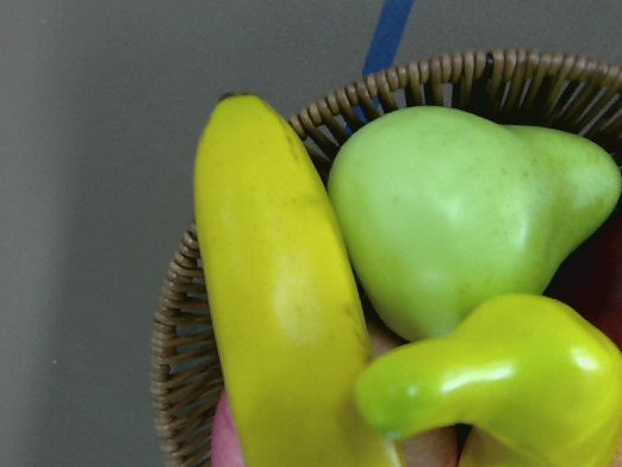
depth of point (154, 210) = 231 mm.
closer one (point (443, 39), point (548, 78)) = Point (548, 78).
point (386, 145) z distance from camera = 147 mm.
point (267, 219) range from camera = 134 mm.
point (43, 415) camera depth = 264 mm.
